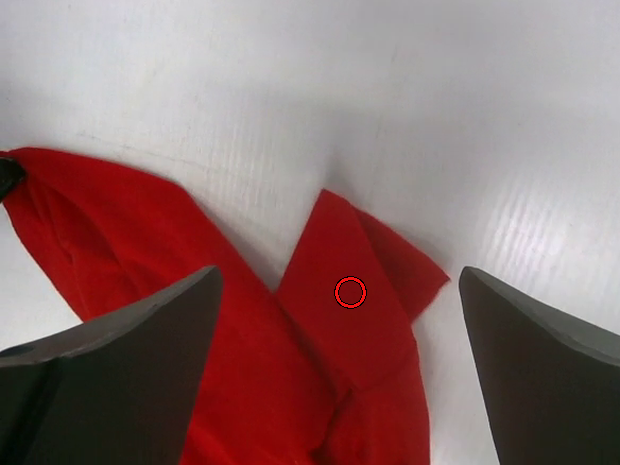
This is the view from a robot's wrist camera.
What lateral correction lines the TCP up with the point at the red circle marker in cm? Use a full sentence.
The lateral move that lines the hand up with the point at the red circle marker is 0.7 cm right.
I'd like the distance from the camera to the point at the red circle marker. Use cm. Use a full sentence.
From where the picture was taken, the point at the red circle marker is about 22.1 cm away.
